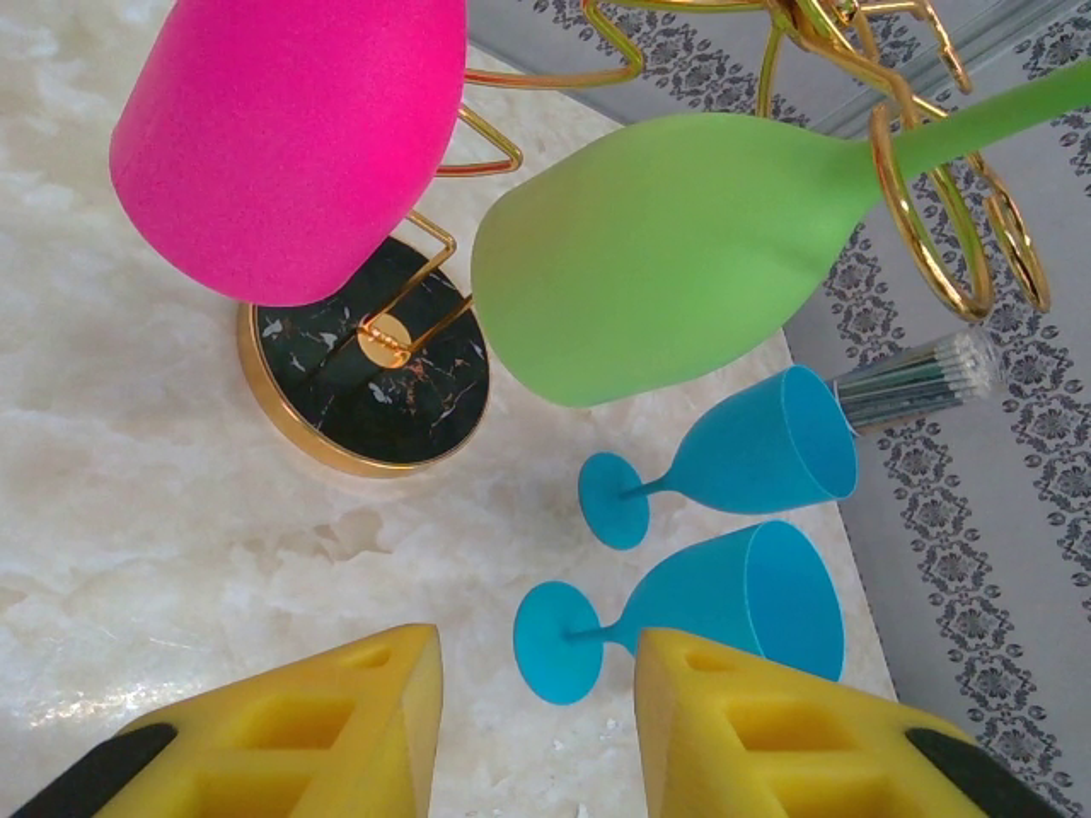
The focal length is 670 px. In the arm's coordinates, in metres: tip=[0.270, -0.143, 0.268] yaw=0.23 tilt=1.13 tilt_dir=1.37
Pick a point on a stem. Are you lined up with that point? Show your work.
Stem: at (1047, 97)
Going straight down, the gripper lands at: (109, 734)
Error right in the image ≈ 0.057 m
Error up in the image ≈ 0.095 m
Image right, in the arm's axes = (cos(yaw), sin(yaw)) = (cos(0.23), sin(0.23)) = (0.974, 0.228)
Image up, in the arm's axes = (-sin(yaw), cos(yaw)) = (-0.228, 0.974)
Move = error right * image right + error up * image up = 0.057 * (0.974, 0.228) + 0.095 * (-0.228, 0.974) = (0.034, 0.106) m
Goal = tip + move = (0.270, -0.143) + (0.034, 0.106) = (0.304, -0.037) m
Length of the move = sqrt(0.034^2 + 0.106^2) = 0.111 m
Lined up (within 0.02 m)? 0.111 >= 0.02, so no
